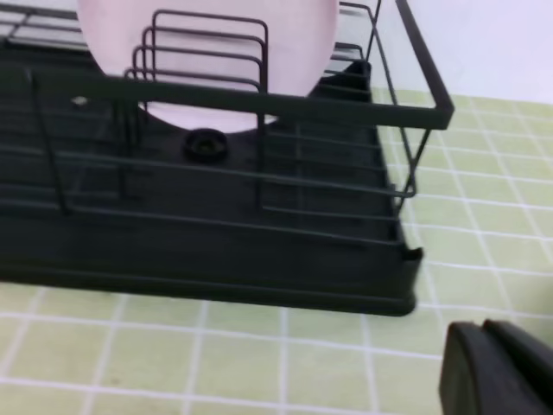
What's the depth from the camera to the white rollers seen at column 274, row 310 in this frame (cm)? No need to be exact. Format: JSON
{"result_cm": null}
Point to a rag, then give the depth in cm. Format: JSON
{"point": null, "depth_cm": null}
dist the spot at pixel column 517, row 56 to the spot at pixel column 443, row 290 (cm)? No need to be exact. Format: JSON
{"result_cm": 33}
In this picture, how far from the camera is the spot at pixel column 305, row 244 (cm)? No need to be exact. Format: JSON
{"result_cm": 36}
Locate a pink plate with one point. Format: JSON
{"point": [209, 65]}
